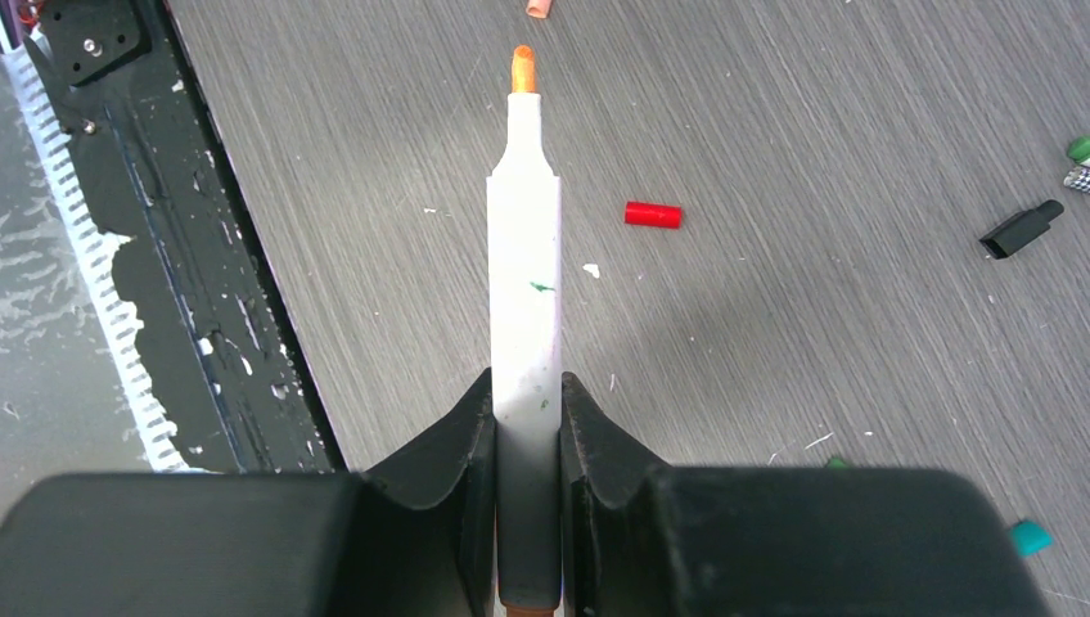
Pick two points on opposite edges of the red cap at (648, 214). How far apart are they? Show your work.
True size ≈ 3.1 cm
Opposite edges: (625, 212), (681, 218)
Size in the image = √((681 - 625)² + (218 - 212)²) = 56 px
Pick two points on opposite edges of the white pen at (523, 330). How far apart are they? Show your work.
True size ≈ 1.2 cm
Opposite edges: (491, 331), (559, 329)
Size in the image = √((559 - 491)² + (331 - 329)²) = 68 px
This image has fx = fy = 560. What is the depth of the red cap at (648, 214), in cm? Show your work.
Distance from the camera = focal length × true size / size in the image = 560 × 3.1 / 56 = 31.0 cm
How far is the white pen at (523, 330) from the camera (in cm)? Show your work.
Distance from the camera = focal length × true size / size in the image = 560 × 1.2 / 68 = 9.9 cm
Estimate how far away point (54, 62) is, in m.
0.39
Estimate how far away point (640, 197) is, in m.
0.32
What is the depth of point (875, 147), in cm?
29.1
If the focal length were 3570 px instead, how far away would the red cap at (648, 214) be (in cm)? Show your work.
Distance from the camera = focal length × true size / size in the image = 3570 × 3.1 / 56 = 197.6 cm
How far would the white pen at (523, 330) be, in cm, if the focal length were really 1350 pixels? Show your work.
Distance from the camera = focal length × true size / size in the image = 1350 × 1.2 / 68 = 23.8 cm
